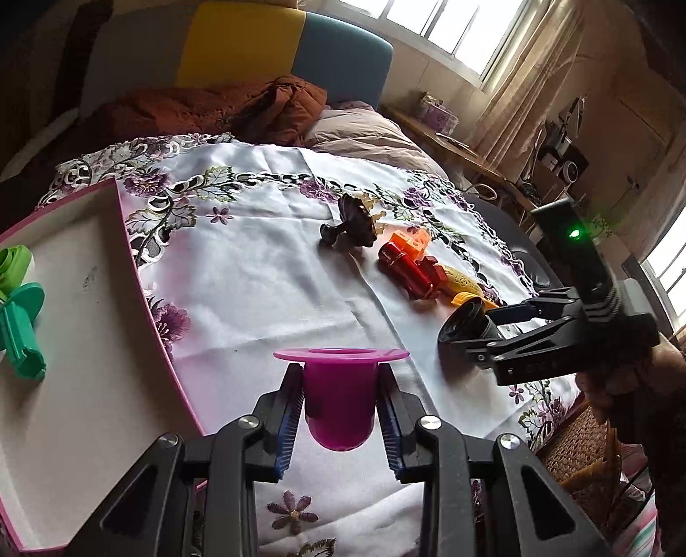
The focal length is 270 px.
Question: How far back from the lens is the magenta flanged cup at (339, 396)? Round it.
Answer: around 4 in

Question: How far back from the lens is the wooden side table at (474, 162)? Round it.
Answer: around 40 in

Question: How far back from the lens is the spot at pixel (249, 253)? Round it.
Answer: around 9 in

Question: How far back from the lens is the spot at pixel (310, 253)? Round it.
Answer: around 11 in

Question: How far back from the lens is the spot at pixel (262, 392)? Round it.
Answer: around 6 in

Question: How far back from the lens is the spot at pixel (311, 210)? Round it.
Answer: around 13 in

